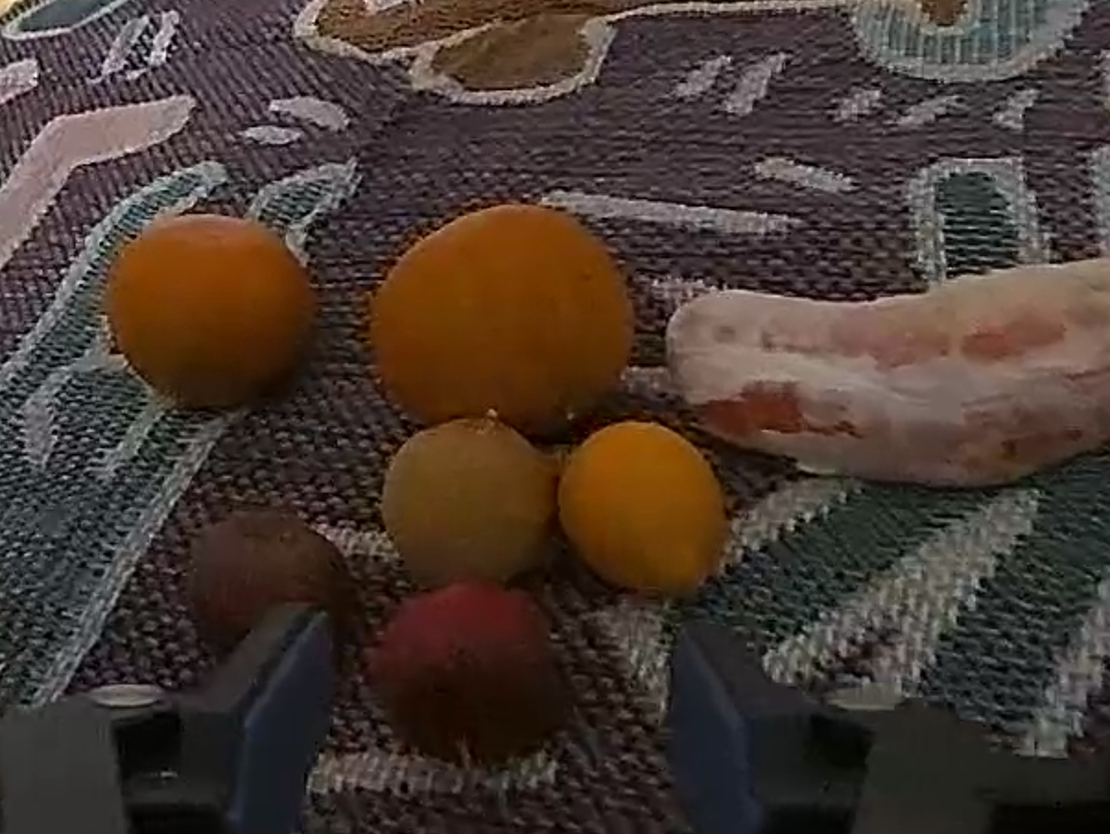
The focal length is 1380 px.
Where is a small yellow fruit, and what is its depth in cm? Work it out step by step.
Location: (640, 500)
Opposite edges: (643, 423), (643, 593)
Apparent span = 593 - 423 = 170 px
True span ≈ 2.4 cm
Distance = focal length * true span / apparent span = 1380 * 2.4 / 170 = 19.5 cm
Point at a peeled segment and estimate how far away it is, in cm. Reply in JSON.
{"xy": [1000, 375], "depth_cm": 18.7}
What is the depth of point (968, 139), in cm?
26.1
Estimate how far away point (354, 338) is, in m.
0.262
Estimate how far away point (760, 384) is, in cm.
20.6
